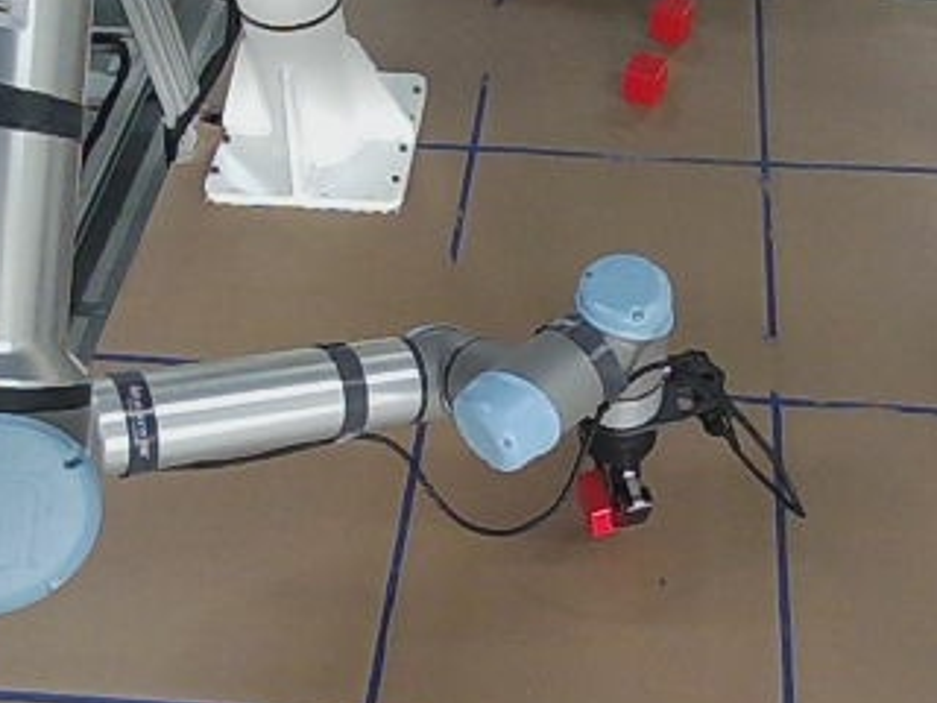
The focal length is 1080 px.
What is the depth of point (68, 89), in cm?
58.4
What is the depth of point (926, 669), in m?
1.055
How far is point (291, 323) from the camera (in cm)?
130.5
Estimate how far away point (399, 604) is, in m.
1.090
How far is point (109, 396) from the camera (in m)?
0.755
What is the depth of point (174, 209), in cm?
140.7
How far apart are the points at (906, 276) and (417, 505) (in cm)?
67.2
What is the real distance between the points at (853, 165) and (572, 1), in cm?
53.5
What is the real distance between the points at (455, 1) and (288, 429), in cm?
106.2
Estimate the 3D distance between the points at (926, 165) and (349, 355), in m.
0.936
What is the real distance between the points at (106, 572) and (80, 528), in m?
0.565
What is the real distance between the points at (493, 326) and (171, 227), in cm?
45.1
